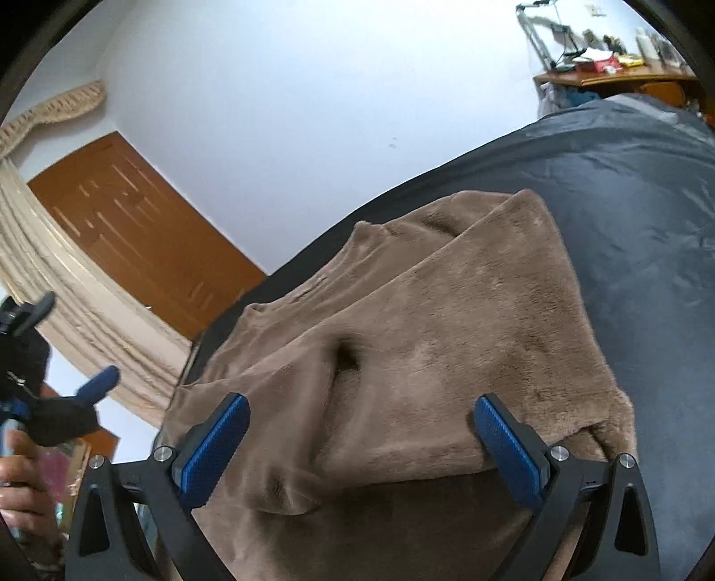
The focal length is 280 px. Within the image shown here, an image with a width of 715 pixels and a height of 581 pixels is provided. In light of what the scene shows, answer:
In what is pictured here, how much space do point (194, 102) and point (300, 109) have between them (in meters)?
0.660

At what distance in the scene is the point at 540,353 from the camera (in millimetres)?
108

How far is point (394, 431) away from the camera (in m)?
0.132

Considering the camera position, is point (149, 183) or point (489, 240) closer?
point (489, 240)

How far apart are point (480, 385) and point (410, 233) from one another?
0.166 meters

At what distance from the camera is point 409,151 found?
49.26 inches

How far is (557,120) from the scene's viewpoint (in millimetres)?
221

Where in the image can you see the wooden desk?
(627,77)

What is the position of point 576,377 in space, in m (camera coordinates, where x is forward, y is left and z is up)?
(0.089, -0.091, -0.027)

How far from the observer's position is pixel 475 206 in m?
0.207

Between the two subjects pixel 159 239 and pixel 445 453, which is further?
pixel 159 239

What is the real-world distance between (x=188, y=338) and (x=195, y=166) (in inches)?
41.12

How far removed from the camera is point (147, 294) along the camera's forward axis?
1084 millimetres

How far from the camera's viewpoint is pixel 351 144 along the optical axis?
124.4 cm

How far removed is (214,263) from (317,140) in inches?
38.38

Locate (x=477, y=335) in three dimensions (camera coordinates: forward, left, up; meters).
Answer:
(0.142, -0.064, -0.013)

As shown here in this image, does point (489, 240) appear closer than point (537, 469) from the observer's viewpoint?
No

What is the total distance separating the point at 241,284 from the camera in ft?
5.656
